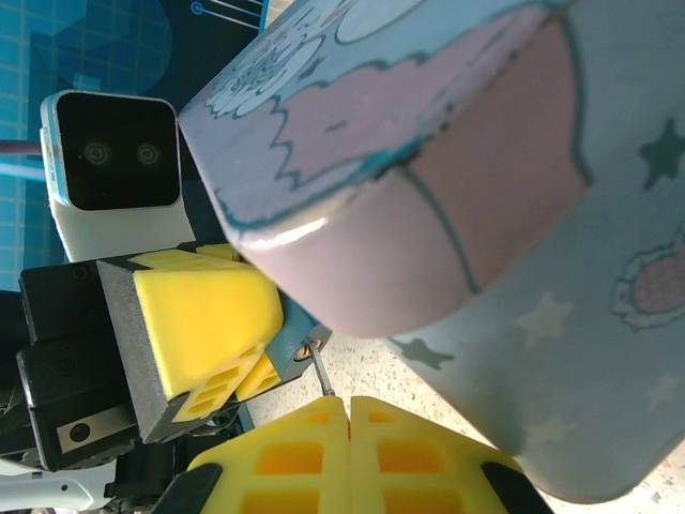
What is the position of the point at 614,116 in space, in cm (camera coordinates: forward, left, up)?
(3.6, -2.4, 1.3)

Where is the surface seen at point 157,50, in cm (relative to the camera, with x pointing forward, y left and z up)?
(63.3, 28.4, 32.1)

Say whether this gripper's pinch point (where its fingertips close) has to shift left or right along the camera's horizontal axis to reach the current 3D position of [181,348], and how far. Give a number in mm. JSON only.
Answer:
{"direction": "left", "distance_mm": 42}

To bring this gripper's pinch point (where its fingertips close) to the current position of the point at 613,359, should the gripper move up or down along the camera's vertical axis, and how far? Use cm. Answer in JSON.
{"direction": "up", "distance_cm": 2.2}

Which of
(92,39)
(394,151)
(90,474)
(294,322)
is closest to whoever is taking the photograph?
(394,151)

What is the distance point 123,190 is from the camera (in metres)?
0.163

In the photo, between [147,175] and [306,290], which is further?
[147,175]

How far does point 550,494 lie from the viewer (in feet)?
0.262

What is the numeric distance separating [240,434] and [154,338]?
1.583 feet

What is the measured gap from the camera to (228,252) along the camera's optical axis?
14.3 centimetres

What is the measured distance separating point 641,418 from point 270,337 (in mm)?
76

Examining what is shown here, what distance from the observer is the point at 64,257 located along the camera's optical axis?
65.8 centimetres

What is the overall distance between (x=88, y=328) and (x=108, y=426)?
0.116 ft

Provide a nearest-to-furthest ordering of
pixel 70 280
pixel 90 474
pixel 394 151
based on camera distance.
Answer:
pixel 394 151, pixel 70 280, pixel 90 474

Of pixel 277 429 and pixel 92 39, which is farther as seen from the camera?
pixel 92 39

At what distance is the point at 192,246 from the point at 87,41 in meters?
0.622

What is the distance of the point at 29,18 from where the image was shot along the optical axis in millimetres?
564

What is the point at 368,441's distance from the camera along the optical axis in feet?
0.229

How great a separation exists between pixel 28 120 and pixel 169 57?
22.0cm

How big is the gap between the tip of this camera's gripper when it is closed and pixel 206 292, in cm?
4.6

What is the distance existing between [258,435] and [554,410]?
4.8 centimetres

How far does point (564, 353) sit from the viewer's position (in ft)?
0.171

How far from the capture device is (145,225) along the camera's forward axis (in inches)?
6.76

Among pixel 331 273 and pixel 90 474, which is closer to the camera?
pixel 331 273

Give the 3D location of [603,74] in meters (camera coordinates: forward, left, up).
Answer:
(0.034, -0.021, 0.015)

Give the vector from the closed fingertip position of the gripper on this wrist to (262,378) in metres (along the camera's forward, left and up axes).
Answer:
(0.037, 0.027, -0.002)

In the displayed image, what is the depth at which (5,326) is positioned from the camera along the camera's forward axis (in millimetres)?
186
